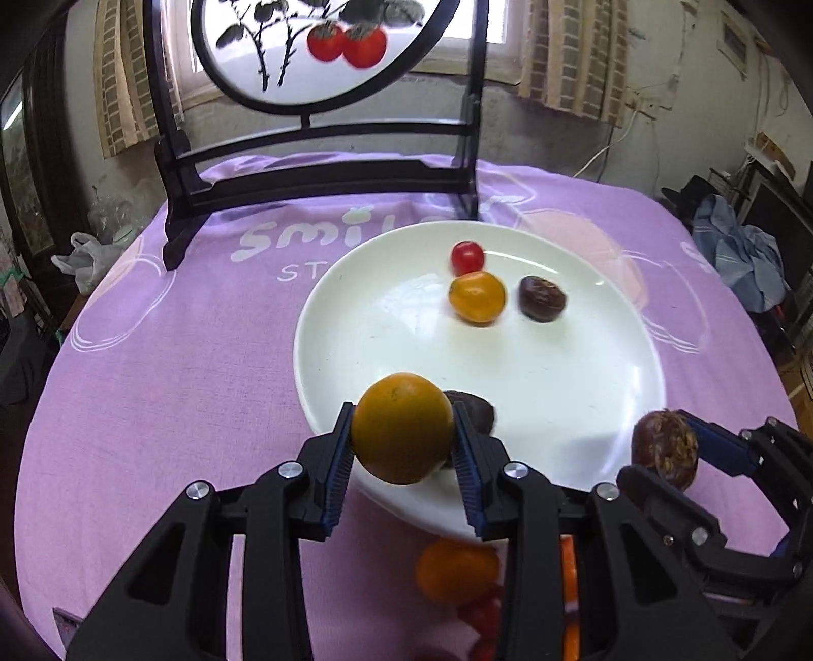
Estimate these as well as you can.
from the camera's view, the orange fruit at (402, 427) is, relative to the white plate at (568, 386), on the left.
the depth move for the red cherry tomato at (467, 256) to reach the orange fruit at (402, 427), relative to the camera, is closer
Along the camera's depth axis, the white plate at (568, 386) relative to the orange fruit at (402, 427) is farther.
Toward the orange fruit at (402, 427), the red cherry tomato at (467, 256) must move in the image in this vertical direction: down.
